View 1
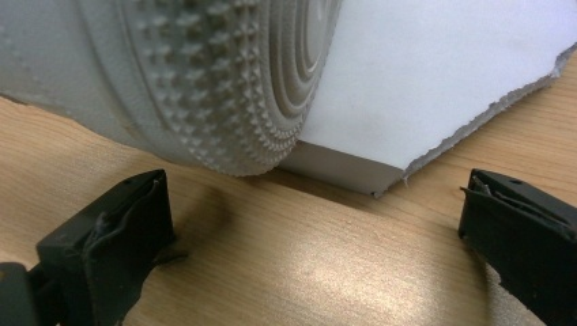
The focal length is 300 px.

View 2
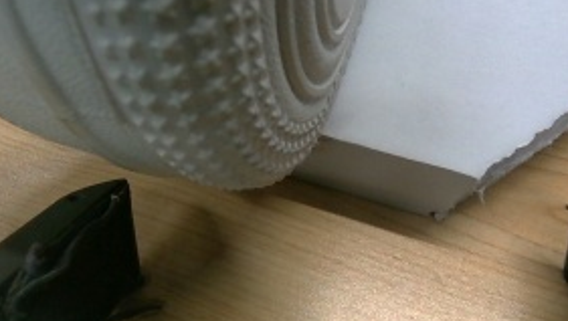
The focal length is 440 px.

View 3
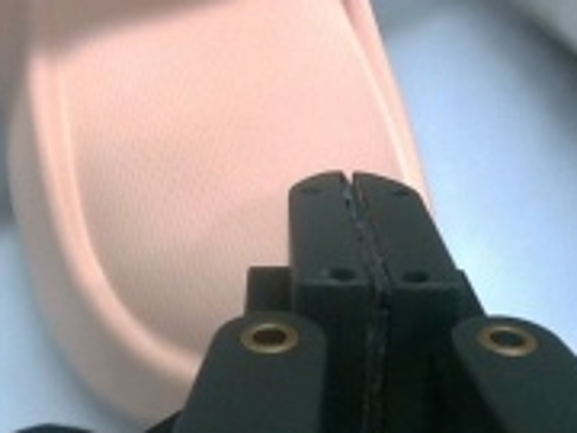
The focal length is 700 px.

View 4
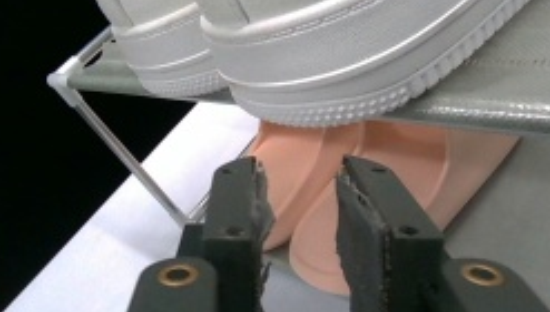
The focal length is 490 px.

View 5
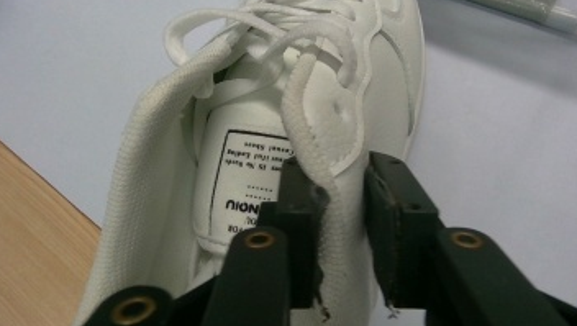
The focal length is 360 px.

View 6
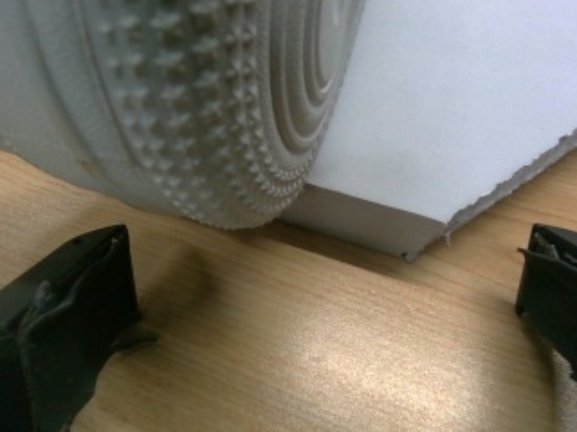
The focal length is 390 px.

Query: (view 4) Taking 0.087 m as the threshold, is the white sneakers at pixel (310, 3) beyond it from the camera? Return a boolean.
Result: true
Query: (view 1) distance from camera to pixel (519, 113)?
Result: 0.132 m
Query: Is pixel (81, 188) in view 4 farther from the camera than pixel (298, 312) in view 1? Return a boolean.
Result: true
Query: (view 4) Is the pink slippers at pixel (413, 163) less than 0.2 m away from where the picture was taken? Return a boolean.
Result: false
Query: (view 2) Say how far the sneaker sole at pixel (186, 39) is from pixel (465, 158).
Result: 0.070 m
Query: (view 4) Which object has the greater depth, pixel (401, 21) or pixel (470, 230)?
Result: pixel (470, 230)
